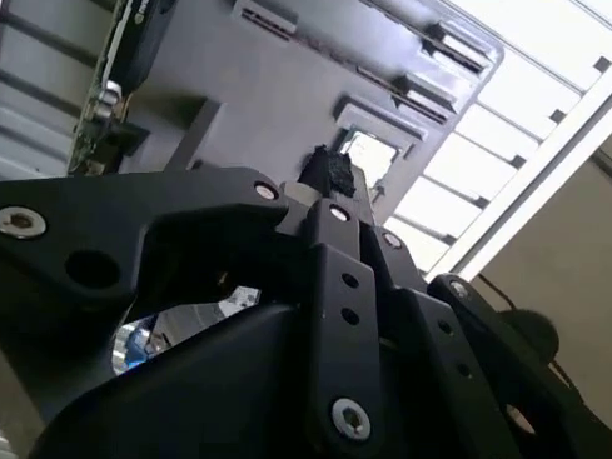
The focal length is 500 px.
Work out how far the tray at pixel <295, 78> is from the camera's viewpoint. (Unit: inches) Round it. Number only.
12
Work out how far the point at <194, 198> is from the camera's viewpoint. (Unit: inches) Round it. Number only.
4
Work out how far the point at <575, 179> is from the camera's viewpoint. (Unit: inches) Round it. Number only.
51
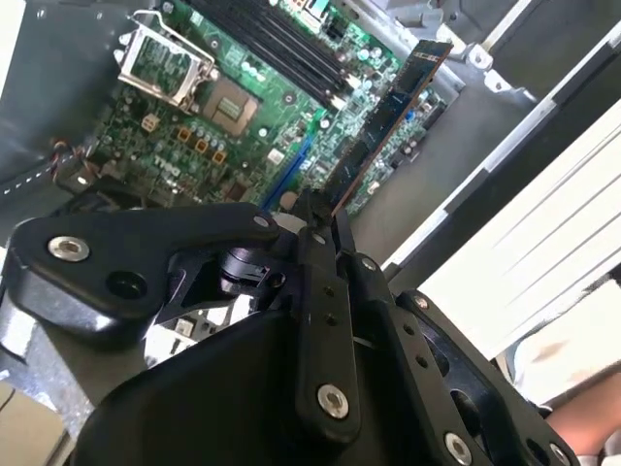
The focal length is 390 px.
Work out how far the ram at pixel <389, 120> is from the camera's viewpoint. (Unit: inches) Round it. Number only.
6
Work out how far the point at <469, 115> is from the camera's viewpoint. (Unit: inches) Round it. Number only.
12
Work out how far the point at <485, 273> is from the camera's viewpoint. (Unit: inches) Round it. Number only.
18
